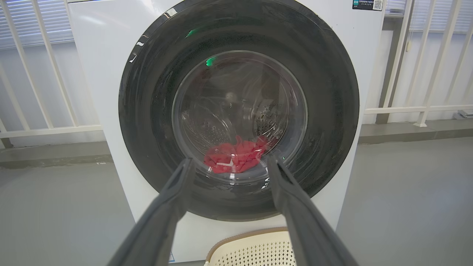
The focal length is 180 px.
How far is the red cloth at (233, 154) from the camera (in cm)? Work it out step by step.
Actual size ≈ 14.0 cm
Edge pixels: (206, 154), (262, 154)
Size in pixels = 262 − 206 = 56 px
Distance = focal length × actual size ÷ size in pixels = 180 × 14.0 ÷ 56 = 45.0 cm
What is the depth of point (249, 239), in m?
0.471
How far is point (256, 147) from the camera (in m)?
0.456
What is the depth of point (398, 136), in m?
1.131
